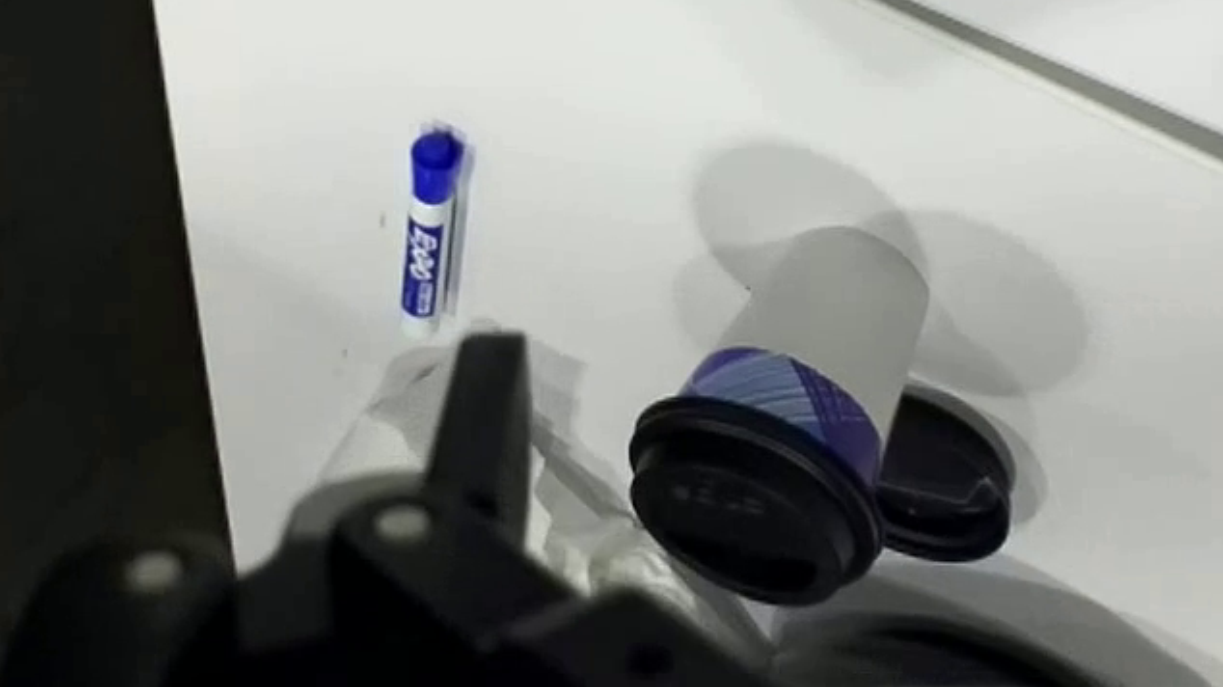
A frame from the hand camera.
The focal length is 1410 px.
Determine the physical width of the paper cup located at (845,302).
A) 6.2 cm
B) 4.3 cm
A

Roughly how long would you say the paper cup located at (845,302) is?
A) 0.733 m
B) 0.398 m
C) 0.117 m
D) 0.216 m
C

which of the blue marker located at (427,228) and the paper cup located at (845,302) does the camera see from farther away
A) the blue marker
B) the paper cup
A

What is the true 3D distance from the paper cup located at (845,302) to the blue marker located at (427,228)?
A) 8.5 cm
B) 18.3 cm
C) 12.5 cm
B

